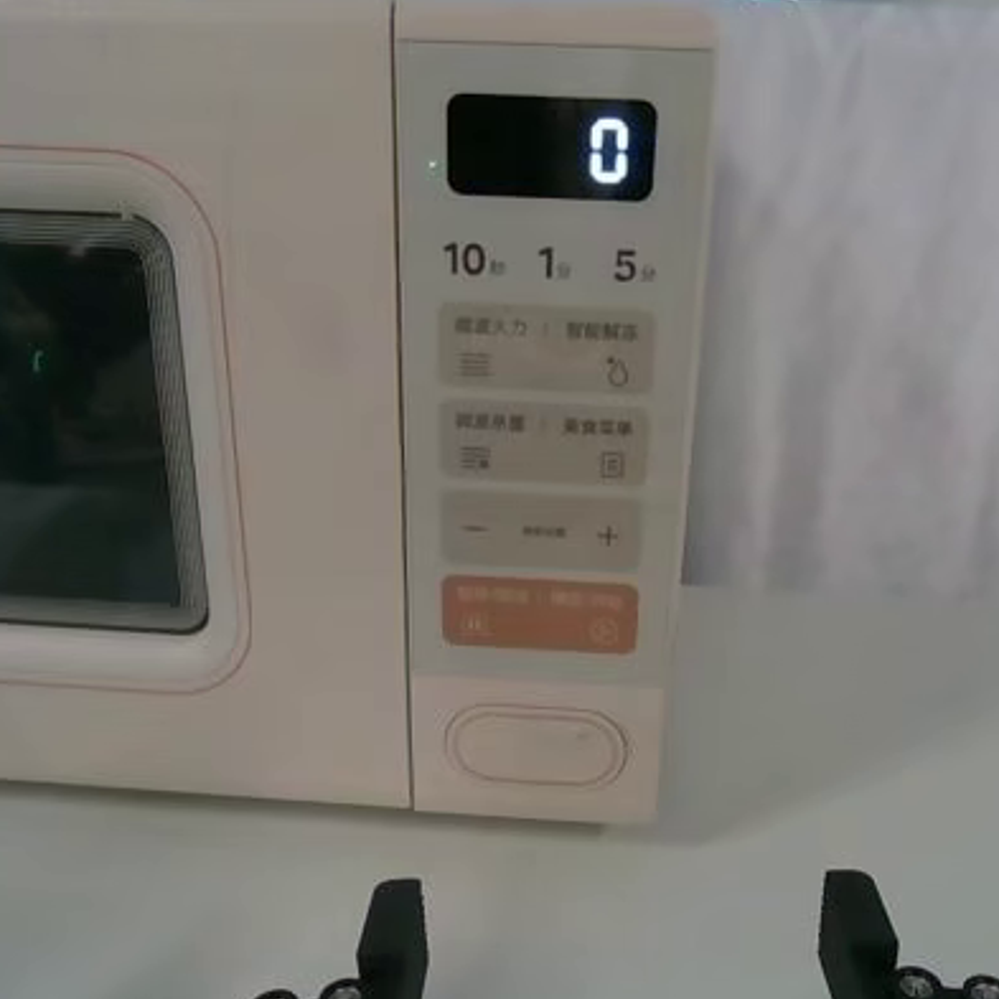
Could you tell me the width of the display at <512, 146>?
2 centimeters

